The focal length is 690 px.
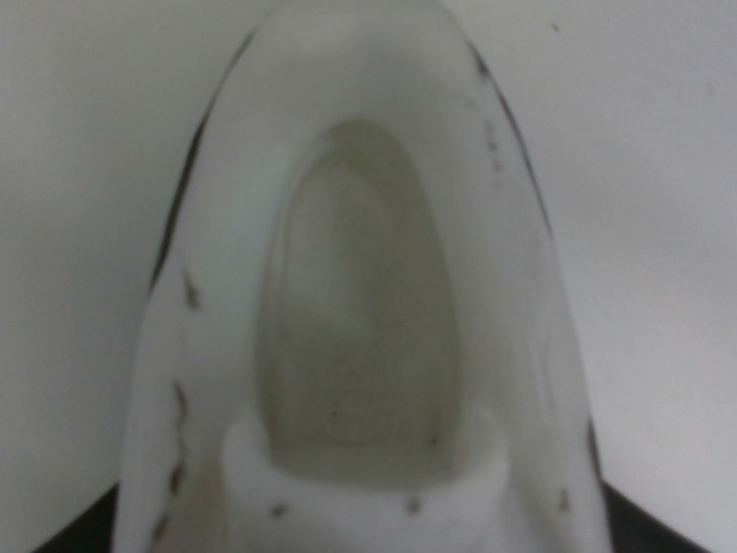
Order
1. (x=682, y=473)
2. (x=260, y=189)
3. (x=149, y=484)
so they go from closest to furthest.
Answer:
(x=149, y=484)
(x=260, y=189)
(x=682, y=473)

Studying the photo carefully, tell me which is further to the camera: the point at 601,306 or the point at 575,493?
the point at 601,306

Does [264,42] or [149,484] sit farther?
[264,42]

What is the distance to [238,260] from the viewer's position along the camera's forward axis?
0.117m

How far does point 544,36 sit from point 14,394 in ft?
0.386

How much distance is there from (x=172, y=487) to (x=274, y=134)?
0.193 feet

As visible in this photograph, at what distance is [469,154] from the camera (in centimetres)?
12.0

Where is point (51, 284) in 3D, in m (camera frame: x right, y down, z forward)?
(-0.058, 0.002, 0.125)

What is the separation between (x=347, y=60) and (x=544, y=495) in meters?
0.076

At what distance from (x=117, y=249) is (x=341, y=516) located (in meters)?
0.066

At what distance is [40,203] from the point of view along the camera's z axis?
124 mm

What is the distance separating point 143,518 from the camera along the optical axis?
0.088m

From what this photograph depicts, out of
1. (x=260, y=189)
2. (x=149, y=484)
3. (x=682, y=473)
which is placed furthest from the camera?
(x=682, y=473)

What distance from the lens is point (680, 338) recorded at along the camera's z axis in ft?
0.450

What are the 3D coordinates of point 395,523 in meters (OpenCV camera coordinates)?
(0.004, 0.032, 0.092)

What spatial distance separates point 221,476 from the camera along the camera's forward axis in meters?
0.098

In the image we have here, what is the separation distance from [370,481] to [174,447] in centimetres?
3.1

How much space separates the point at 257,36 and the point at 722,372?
0.108 meters

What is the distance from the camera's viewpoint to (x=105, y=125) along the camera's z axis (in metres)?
0.124

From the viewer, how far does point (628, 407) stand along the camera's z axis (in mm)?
137

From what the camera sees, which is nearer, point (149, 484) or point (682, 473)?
point (149, 484)

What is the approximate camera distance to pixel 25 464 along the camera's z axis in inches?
4.97

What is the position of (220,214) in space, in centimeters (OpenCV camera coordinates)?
(-2.5, -1.0, 11.6)
